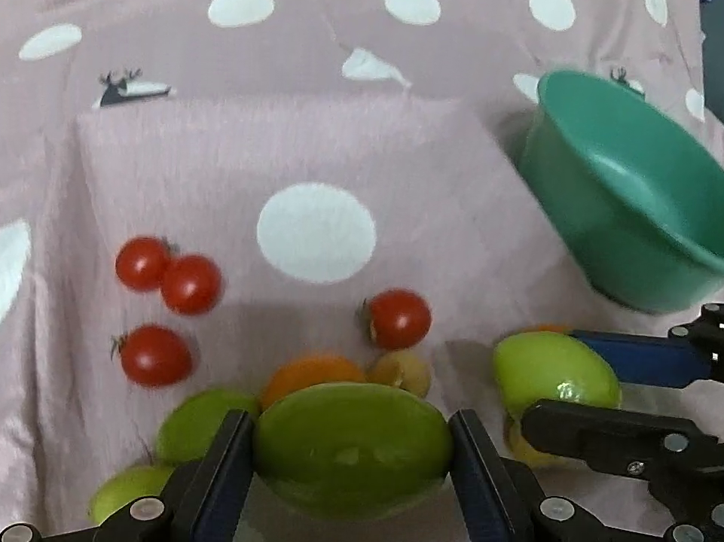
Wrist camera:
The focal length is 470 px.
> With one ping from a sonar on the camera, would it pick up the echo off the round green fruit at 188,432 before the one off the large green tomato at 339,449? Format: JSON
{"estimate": "no"}
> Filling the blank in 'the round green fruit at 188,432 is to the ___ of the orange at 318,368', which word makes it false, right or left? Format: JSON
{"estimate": "right"}
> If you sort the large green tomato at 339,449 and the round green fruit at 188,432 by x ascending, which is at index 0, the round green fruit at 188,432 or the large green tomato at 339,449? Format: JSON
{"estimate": "the round green fruit"}
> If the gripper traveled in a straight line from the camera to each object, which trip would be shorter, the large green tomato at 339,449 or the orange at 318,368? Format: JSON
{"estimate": "the large green tomato"}
